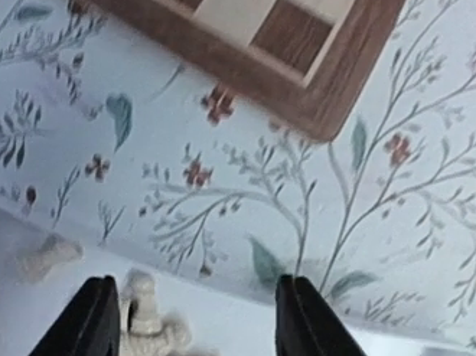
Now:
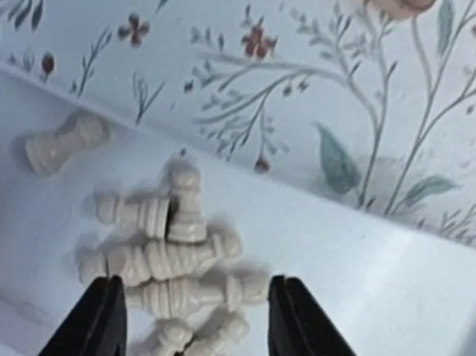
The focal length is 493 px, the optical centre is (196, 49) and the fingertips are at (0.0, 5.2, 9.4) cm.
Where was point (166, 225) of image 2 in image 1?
[128, 321]
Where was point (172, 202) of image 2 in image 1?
[132, 303]
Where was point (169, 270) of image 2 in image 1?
[133, 355]
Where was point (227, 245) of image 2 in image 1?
[177, 336]
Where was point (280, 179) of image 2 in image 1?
[221, 282]
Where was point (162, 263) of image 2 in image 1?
[126, 350]
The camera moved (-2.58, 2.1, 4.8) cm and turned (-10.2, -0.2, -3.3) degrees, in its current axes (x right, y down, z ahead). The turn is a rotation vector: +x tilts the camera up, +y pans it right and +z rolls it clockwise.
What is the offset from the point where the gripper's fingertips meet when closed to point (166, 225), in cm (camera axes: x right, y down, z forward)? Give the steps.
Same point in image 1: (128, 321)
Lens distortion: too large to triangulate
Estimated depth ≈ 17.7 cm
Right of the camera ≈ -1.1 cm
Down from the camera ≈ 6.6 cm
From the fingertips = (right, down, depth) - fingertips = (-1.1, 6.6, 17.7) - (0.0, 5.2, 9.4) = (-1.1, 1.4, 8.3) cm
If I closed now, would that point be between the fingertips? no
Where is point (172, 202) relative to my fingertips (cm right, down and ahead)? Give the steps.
Same point in image 1: (132, 303)
Lens distortion: too large to triangulate
Estimated depth ≈ 17.9 cm
Right of the camera ≈ -0.9 cm
Down from the camera ≈ 5.8 cm
From the fingertips = (right, down, depth) - fingertips = (-0.9, 5.8, 17.9) - (0.0, 5.2, 9.4) = (-0.9, 0.6, 8.5) cm
If I closed now, would that point be between the fingertips? no
